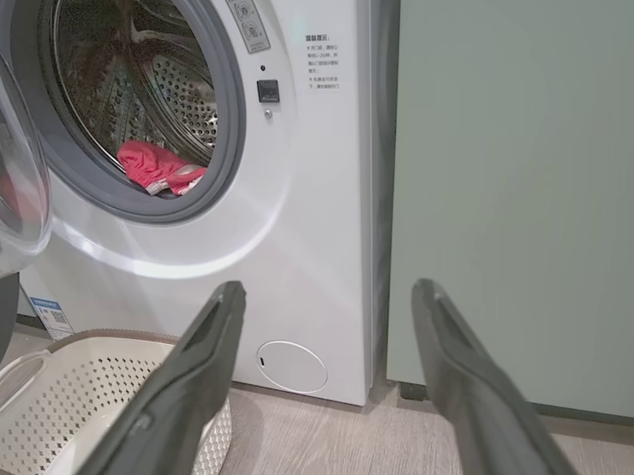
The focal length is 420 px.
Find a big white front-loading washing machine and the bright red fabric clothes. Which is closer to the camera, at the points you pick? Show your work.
Big white front-loading washing machine: at (308, 201), depth ≈ 48.8 cm
Bright red fabric clothes: at (153, 166), depth ≈ 64.0 cm
Comparison: 48.8 < 64.0
Closer: big white front-loading washing machine
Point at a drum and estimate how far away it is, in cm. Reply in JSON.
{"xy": [153, 80], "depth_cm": 82.5}
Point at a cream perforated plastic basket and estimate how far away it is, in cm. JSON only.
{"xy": [77, 398], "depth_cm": 67.5}
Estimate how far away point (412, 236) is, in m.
0.494
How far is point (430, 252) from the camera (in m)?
0.499
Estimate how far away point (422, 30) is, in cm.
37.8
